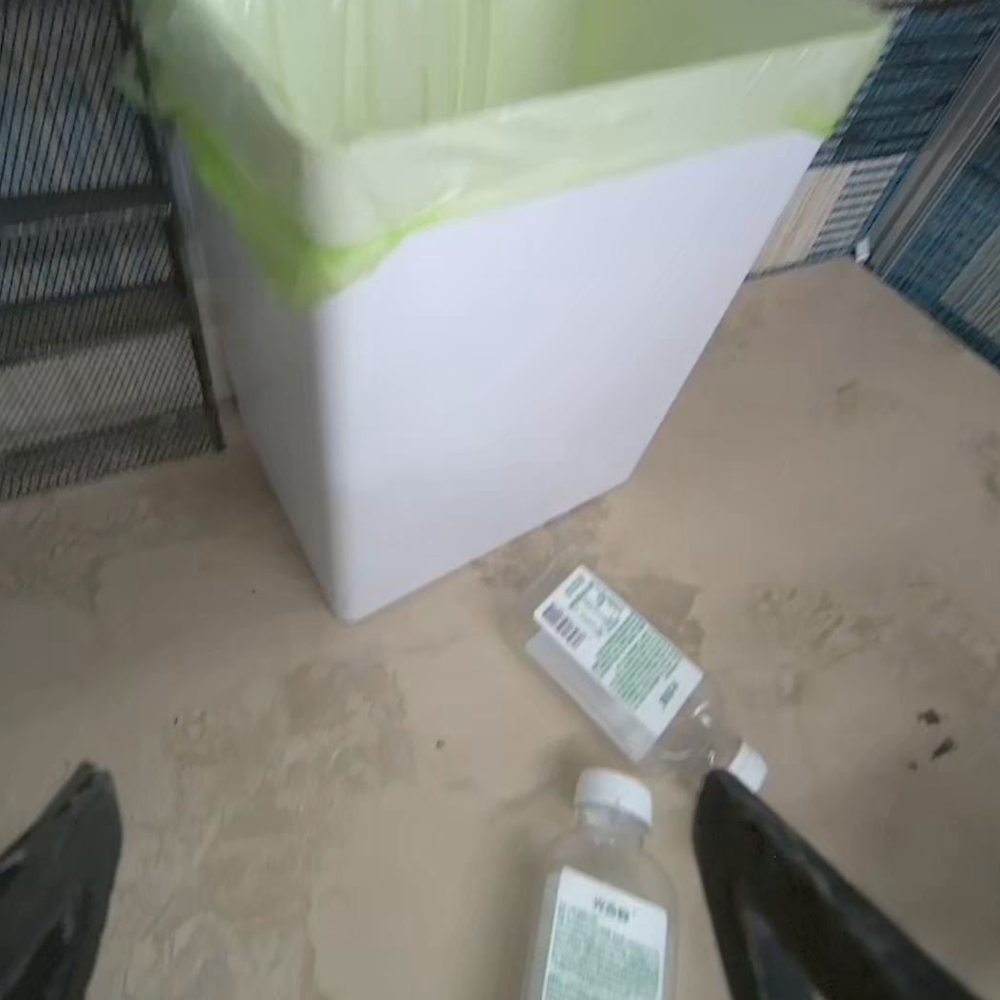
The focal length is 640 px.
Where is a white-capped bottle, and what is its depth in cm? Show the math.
Position in the image: (603, 945)
Edges: (542, 894), (674, 905)
Apparent span = sqrt((674 - 542)^2 + (905 - 894)^2) = 132 px
Actual span ≈ 6.3 cm
Distance = focal length * actual span / apparent span = 640 * 6.3 / 132 = 30.5 cm
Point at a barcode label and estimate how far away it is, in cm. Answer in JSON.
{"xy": [558, 621], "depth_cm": 39.5}
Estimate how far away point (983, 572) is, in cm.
48.8
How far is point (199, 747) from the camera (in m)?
0.376
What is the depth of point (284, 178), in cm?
20.6
